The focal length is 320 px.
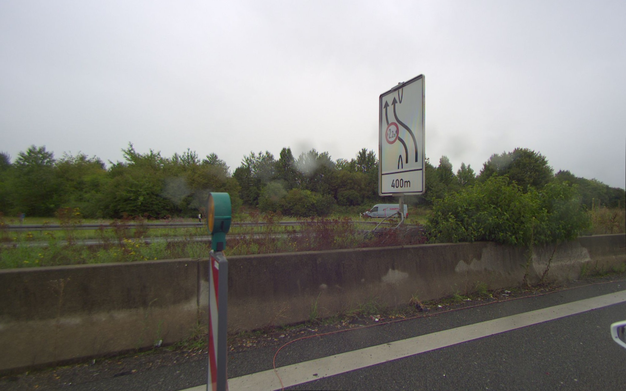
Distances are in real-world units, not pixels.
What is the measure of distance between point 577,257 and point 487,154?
6446 centimetres

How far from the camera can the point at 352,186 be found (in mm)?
61481

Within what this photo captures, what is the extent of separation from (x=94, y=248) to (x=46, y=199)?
3914 centimetres

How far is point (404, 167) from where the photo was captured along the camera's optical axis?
19.2ft

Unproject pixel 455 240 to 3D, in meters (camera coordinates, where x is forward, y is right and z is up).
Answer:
(5.50, 2.41, -0.71)

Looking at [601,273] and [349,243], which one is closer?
[349,243]

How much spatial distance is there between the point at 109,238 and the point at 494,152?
2715 inches

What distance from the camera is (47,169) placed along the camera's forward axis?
3288cm

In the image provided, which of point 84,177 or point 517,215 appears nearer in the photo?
point 517,215

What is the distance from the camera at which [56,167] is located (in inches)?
1382

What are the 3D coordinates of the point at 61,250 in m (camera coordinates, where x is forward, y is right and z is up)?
(3.62, -2.86, -0.57)

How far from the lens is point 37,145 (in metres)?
34.7

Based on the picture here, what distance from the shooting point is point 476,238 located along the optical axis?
5830mm

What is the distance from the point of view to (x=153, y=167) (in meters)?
36.6

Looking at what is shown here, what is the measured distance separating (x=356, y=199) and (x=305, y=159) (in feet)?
41.0

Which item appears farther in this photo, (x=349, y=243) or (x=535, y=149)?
(x=535, y=149)

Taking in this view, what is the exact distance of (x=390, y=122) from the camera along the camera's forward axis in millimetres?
6272

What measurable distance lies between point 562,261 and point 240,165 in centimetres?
6323

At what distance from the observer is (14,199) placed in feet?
118

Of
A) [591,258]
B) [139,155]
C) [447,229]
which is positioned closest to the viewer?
[447,229]

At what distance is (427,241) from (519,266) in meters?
1.87

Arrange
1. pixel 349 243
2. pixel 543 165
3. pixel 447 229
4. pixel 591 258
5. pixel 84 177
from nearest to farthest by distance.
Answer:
1. pixel 349 243
2. pixel 447 229
3. pixel 591 258
4. pixel 84 177
5. pixel 543 165

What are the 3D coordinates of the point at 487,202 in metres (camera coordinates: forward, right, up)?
(5.90, 3.16, -0.08)
